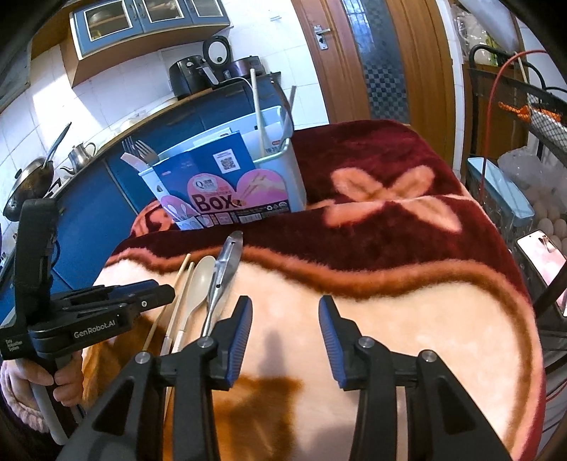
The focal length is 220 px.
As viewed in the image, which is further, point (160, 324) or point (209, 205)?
point (209, 205)

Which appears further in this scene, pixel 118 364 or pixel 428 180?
pixel 428 180

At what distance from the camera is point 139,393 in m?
0.047

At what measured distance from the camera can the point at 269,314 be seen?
0.157 metres

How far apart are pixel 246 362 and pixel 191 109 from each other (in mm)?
988

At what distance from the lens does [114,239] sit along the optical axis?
59.9 centimetres

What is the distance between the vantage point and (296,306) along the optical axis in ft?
0.506

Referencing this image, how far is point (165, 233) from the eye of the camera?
0.294 m

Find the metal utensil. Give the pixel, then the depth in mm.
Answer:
[223, 273], 191 mm

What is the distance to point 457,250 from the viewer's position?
13.9cm

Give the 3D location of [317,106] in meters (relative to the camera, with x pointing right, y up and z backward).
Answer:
(0.227, 0.957, -1.254)

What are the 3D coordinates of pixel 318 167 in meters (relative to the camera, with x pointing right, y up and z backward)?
(0.050, 0.114, -0.298)

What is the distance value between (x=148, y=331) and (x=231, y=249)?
122mm

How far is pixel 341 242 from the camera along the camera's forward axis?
0.185 metres

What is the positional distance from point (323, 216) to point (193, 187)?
0.474 ft

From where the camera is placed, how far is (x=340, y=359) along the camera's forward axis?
2.89 inches

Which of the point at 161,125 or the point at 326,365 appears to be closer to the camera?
the point at 326,365

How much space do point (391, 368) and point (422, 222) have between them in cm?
15.5

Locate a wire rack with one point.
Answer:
(531, 117)

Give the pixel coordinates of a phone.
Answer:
[542,255]

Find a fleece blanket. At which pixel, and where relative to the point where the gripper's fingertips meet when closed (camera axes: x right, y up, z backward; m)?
(389, 284), offset (0.076, 0.009, -0.014)
